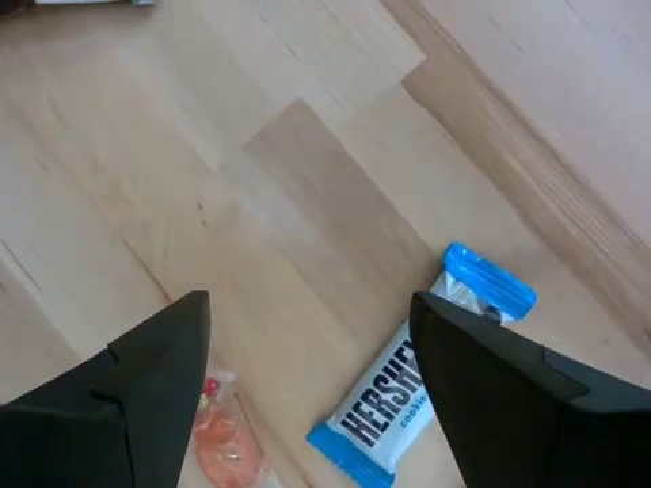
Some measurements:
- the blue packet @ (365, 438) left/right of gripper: Right
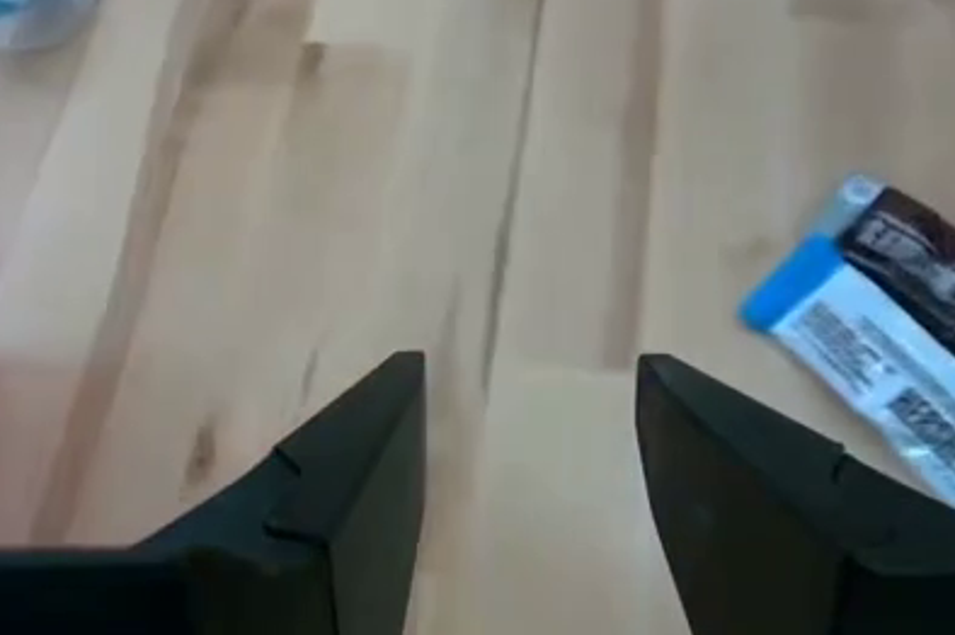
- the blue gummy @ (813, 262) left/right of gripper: Right
